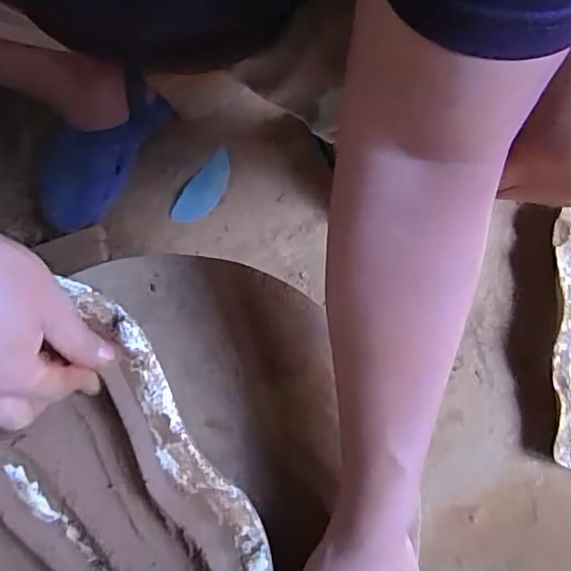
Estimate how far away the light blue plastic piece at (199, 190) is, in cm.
73.9
